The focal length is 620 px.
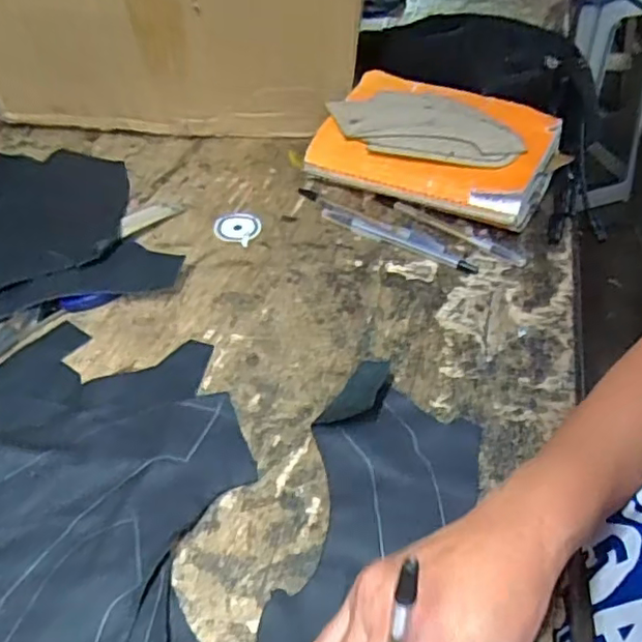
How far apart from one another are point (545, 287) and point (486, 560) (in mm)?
301

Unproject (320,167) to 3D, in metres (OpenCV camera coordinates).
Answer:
(0.002, -0.134, 0.578)

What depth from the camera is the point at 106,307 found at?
0.485 meters

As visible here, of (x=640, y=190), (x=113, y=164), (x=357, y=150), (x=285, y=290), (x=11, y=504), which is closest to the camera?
(x=11, y=504)

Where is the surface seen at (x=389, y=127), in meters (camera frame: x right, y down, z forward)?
(0.064, -0.167, 0.569)

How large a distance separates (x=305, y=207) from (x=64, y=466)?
12.06 inches

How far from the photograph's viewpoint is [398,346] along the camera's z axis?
17.46 inches

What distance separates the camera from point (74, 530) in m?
0.346

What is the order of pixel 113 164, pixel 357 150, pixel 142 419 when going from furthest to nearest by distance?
pixel 113 164 > pixel 357 150 > pixel 142 419

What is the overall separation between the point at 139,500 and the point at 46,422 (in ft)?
0.289

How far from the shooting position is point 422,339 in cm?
44.8

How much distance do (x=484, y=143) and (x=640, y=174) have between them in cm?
149.6

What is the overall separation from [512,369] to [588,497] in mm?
164

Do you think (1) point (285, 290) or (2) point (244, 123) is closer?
(1) point (285, 290)

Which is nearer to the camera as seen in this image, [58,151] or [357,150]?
[357,150]

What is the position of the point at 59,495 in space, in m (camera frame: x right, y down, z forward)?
(-0.149, 0.102, 0.361)

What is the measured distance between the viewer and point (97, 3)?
0.580 m

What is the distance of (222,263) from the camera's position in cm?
52.0

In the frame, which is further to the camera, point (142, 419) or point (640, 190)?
point (640, 190)

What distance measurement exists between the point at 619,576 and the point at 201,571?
0.713 ft

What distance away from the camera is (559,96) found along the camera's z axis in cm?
58.4

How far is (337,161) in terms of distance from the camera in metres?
0.569

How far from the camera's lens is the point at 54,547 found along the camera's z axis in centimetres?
33.9
